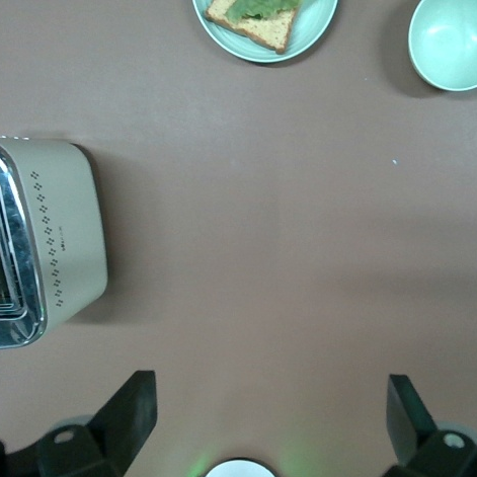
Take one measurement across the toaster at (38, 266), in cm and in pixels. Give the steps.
Actual span ≈ 24.9 cm
Opposite edges: (38, 140), (38, 338)
Span in pixels = 338 - 140 = 198 px
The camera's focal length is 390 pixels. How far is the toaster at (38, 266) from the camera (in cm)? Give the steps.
Distance = focal length · actual span / span in pixels = 390 · 24.9 / 198 = 49.0 cm
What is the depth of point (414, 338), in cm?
64.4
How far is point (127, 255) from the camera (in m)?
0.622
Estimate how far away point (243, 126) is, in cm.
57.6
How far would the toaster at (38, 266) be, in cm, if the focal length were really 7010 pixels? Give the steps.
Distance = focal length · actual span / span in pixels = 7010 · 24.9 / 198 = 881.6 cm
